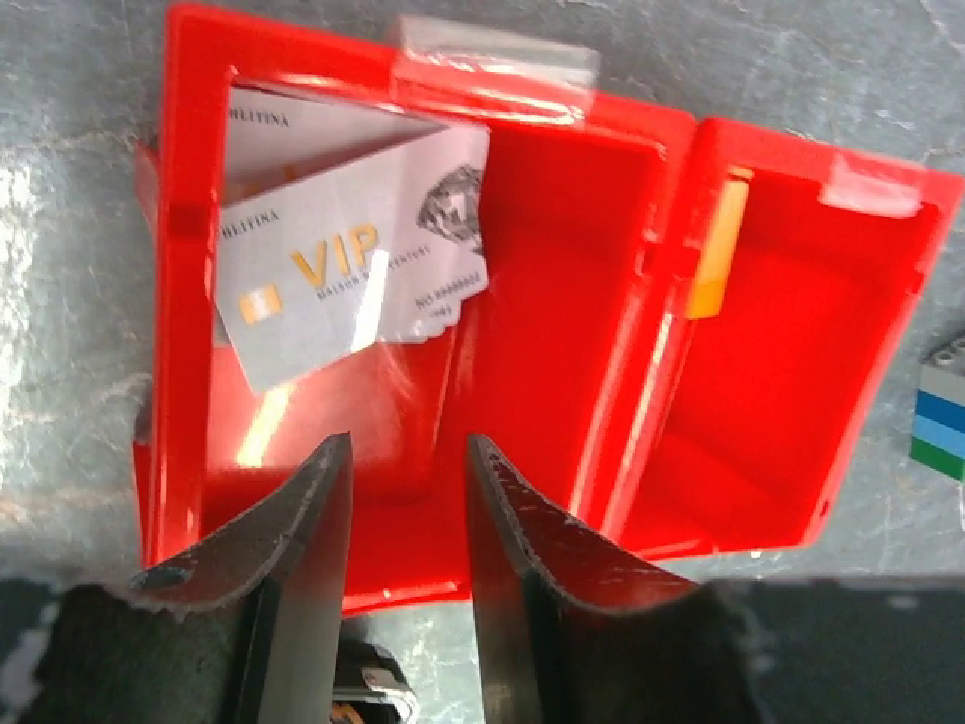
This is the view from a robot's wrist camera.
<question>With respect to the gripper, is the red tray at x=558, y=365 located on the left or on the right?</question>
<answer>right</answer>
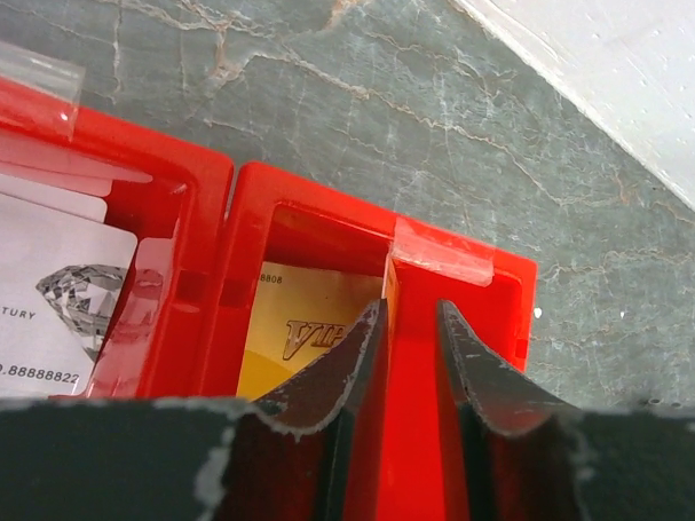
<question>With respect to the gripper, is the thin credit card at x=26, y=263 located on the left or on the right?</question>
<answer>left</answer>
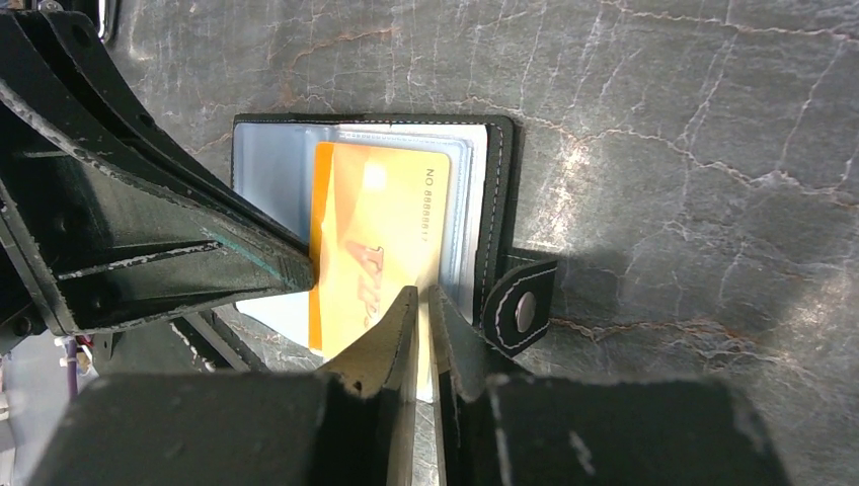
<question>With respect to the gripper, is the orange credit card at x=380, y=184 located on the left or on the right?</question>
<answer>left</answer>
